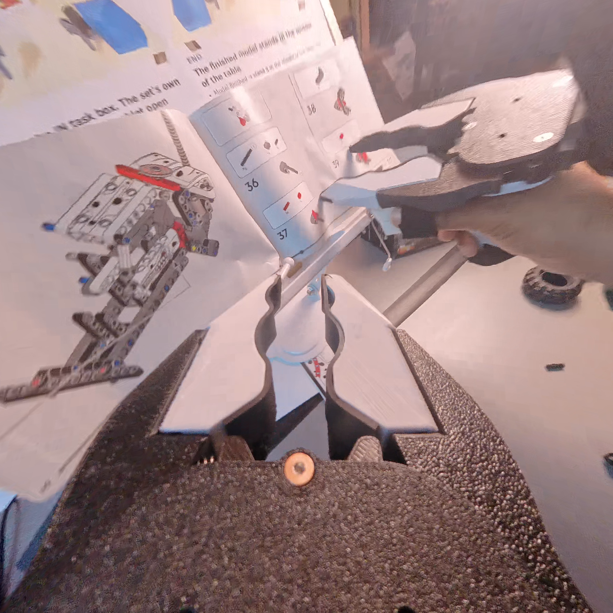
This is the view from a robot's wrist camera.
Query: How far is point (130,158) located from point (556,134)? (Unit: cm)
Result: Approx. 22.0 centimeters
Query: Between point (538,26) and point (6,393), what's closest to the camera?
Result: Point (6,393)
Query: depth check: point (556,134) vs point (210,19), which is farther
Result: Point (210,19)
Query: Is point (130,158) or is point (365,192) the farther one from the camera?
Result: Point (365,192)
Query: distance from camera to point (345,187)? (Unit: cm)
Result: Approx. 20.4 centimeters
Query: From point (6,393), how far is point (210,19)? (Unit: cm)
Result: Approx. 24.4 centimeters
